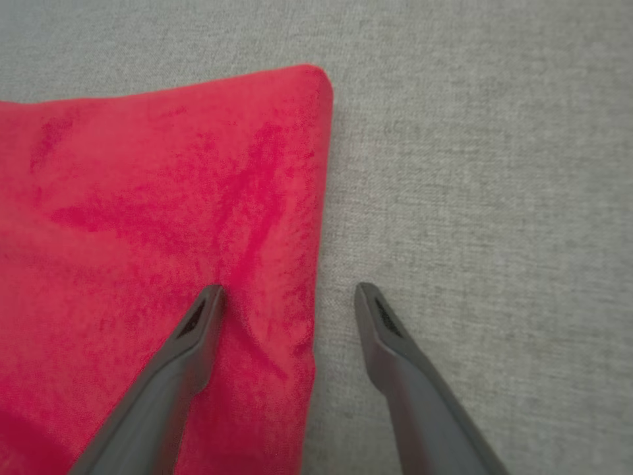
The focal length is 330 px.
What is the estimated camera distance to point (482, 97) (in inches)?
4.59

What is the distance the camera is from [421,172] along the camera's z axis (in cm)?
11.0

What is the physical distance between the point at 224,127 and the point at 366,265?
65 mm

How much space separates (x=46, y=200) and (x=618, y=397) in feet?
0.618

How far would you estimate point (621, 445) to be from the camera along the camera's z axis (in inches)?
3.16

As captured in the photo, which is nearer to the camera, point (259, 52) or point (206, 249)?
point (206, 249)

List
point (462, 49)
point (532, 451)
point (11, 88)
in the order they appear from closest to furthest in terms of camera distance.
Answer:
point (532, 451), point (462, 49), point (11, 88)

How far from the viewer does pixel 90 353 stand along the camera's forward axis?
0.328 feet

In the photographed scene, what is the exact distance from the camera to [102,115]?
0.119m

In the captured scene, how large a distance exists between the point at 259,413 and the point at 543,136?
120mm

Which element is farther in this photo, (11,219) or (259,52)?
(259,52)

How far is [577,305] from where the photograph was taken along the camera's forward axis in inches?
3.60

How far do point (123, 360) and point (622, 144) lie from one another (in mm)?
169

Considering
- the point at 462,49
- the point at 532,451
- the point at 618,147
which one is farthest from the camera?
the point at 462,49

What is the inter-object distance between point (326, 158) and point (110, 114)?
85 mm

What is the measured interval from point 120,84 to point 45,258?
0.091 meters

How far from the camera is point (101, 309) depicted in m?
0.104

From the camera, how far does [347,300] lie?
0.100m

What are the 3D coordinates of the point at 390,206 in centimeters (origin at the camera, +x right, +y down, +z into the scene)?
(2.3, -1.0, 10.8)

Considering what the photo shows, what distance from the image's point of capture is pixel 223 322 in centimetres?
10.0

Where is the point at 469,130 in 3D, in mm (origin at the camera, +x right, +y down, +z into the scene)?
(49, -34, 113)

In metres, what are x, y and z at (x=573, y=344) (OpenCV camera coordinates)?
(0.067, 0.028, 0.089)

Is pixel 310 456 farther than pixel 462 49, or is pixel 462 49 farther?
pixel 462 49
